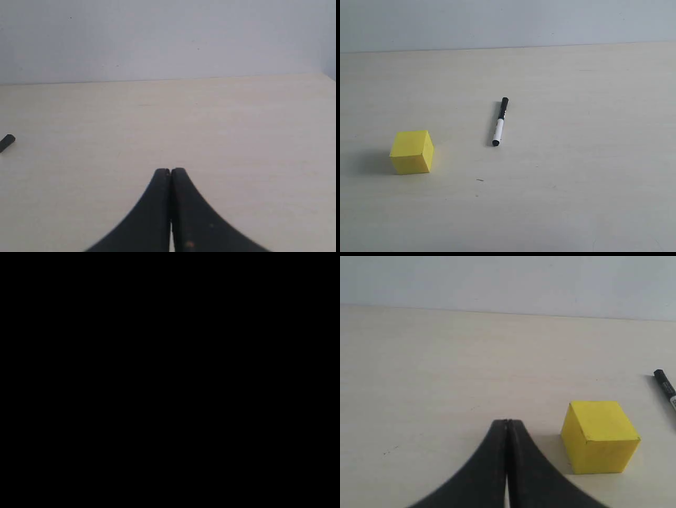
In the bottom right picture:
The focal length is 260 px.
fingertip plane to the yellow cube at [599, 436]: 0.127 meters
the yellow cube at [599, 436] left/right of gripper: Right
